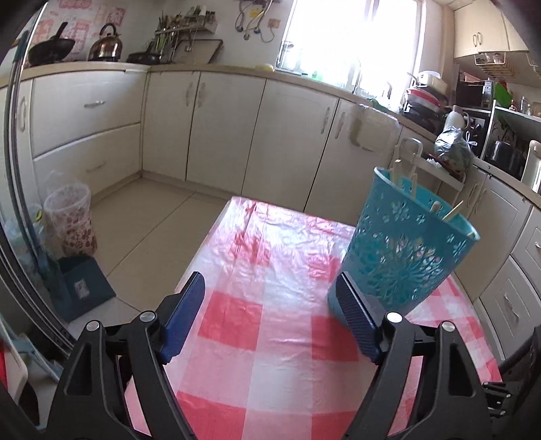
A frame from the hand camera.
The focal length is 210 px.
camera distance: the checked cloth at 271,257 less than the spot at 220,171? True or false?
True
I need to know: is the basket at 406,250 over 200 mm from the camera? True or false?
False
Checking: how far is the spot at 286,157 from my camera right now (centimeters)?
106.0 cm or so.
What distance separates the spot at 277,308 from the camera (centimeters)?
Roughly 21.1 cm.
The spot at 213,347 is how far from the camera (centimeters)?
15.4 cm.
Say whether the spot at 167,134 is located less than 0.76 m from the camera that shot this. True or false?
False
